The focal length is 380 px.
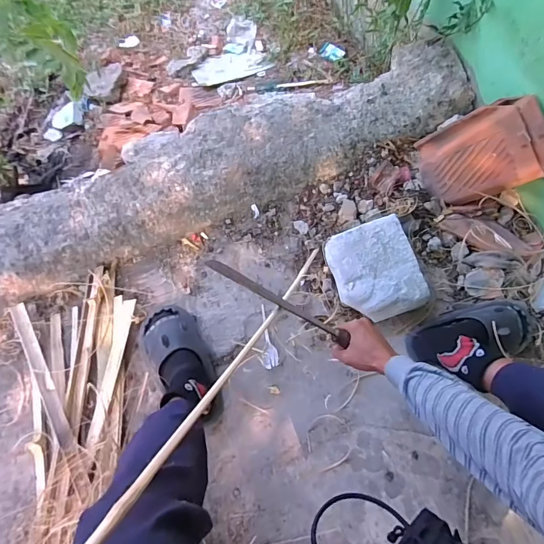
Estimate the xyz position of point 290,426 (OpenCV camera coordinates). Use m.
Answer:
(0.052, 0.346, 0.904)

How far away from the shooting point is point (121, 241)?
1.03 meters

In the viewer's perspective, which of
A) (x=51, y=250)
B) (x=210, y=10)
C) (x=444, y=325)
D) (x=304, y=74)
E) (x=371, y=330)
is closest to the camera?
(x=371, y=330)

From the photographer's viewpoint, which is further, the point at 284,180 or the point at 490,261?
the point at 284,180

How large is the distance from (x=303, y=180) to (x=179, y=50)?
4.269 ft

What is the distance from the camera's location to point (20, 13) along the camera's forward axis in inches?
43.53

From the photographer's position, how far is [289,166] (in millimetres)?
1016

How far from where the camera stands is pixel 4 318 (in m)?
1.03

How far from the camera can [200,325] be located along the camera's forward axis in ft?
3.23

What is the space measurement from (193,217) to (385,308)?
1.819ft

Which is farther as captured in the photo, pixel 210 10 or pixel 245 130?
pixel 210 10

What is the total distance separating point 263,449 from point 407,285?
0.49 metres

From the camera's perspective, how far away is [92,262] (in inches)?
41.05

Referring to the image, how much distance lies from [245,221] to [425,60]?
0.70m

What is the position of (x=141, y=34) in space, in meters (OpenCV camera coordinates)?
(-0.662, -1.243, 1.940)

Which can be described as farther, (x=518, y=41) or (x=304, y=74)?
(x=304, y=74)

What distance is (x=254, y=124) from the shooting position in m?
1.05

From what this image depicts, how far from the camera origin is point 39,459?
94.2 centimetres

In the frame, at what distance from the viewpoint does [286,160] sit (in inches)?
39.83

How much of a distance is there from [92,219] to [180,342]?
0.40m

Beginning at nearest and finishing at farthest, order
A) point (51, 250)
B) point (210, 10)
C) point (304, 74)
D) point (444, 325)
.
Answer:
1. point (444, 325)
2. point (51, 250)
3. point (304, 74)
4. point (210, 10)

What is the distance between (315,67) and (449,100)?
79.4 cm

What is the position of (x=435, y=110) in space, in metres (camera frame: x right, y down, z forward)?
(0.472, -0.466, 0.980)
